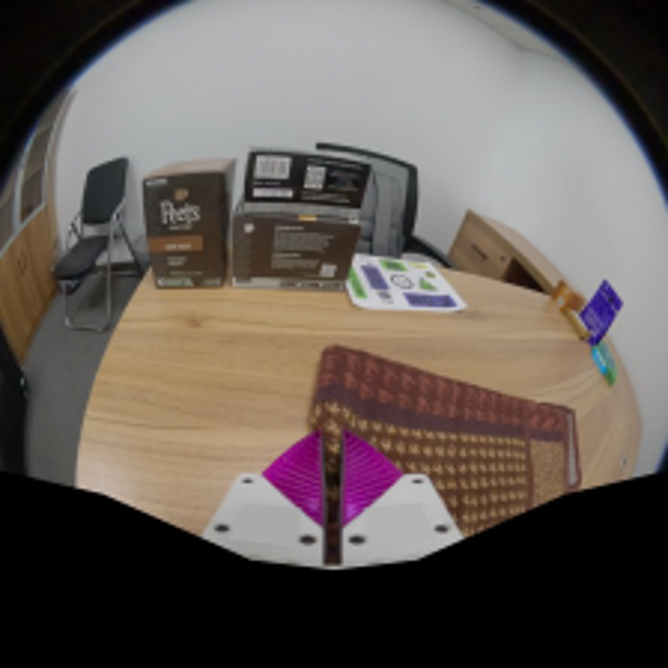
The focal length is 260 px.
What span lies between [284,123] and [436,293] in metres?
1.23

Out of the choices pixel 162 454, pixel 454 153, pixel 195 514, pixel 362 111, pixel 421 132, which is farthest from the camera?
pixel 454 153

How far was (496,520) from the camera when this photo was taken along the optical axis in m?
0.14

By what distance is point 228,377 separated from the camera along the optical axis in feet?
0.71

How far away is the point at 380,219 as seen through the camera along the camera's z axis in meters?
0.74

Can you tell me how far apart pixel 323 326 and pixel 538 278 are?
0.95 meters

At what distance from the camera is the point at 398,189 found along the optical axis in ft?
2.53

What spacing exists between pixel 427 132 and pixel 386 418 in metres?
1.60

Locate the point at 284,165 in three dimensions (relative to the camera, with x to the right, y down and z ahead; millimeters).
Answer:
(-48, -161, 211)

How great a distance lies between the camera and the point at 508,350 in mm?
337

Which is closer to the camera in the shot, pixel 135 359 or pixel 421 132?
pixel 135 359

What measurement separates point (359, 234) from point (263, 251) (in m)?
0.11

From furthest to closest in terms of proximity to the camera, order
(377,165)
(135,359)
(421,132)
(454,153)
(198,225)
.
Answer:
(454,153)
(421,132)
(377,165)
(198,225)
(135,359)

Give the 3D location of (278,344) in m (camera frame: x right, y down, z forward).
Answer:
(-0.055, 0.011, 0.254)

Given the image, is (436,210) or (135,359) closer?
(135,359)

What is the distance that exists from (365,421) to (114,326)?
57.54 inches

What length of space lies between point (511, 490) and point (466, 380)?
145 millimetres

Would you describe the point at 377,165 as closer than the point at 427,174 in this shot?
Yes

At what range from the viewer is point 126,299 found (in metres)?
1.16

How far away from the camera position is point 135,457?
0.455 feet

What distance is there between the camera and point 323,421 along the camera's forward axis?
0.616 ft

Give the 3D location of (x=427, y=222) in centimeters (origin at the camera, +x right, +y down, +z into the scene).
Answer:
(62.5, -74.2, 155.9)

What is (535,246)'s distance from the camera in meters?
1.13
